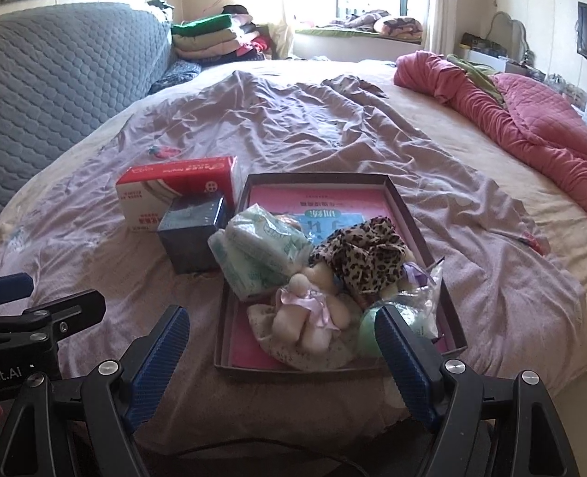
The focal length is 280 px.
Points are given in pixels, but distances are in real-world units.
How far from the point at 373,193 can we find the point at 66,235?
0.523 metres

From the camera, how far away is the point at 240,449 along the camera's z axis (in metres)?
0.218

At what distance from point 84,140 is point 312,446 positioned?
101.6cm

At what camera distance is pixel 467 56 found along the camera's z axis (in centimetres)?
216.9

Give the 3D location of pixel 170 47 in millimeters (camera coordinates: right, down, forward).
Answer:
(-795, -1246, 1422)

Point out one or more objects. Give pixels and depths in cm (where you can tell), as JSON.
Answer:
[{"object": "pink bow", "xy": [312, 313], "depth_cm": 21.9}, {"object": "crumpled pink quilt", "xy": [567, 137]}, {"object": "shallow tray", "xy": [405, 224], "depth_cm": 36.4}, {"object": "leopard-print scrunchie", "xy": [364, 254], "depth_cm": 24.9}]

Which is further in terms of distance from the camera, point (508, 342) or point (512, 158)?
point (512, 158)

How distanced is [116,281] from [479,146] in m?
0.877

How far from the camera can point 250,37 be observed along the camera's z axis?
6.214 feet

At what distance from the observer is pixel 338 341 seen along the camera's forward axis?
0.784ft

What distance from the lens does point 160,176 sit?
349 mm

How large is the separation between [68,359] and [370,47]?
3.281m

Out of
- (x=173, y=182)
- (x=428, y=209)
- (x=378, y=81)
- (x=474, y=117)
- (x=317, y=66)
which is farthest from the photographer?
(x=317, y=66)

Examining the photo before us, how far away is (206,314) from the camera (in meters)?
0.283

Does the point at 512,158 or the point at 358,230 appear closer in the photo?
the point at 358,230

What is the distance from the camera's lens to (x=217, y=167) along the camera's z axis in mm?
360

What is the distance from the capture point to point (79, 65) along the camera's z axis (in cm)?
67.8

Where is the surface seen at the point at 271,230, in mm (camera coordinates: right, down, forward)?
(-20, -7, 263)
